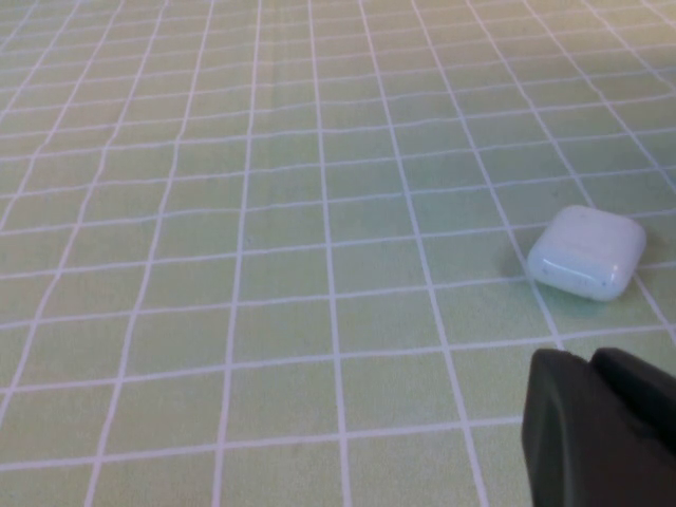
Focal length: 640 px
nearer the camera? the spot at [205, 391] or the spot at [427, 31]
1. the spot at [427, 31] 2. the spot at [205, 391]
Answer:
2
How far into the scene is the spot at [77, 487], counting from the camera?
1. 250 millimeters 2. 486 millimeters
Answer:
1
Compare the depth of the spot at [530, 340] and the spot at [317, 42]. Which is farther?
1. the spot at [530, 340] 2. the spot at [317, 42]
Answer:
2
Measure the straight-line distance from the spot at [77, 487] to the spot at [317, 42].
1. 407 millimeters 2. 579 millimeters
Answer:
1
Judge whether the spot at [301, 80] lies more than 1000 millimeters away from the camera.
1. Yes 2. No
Answer:
2
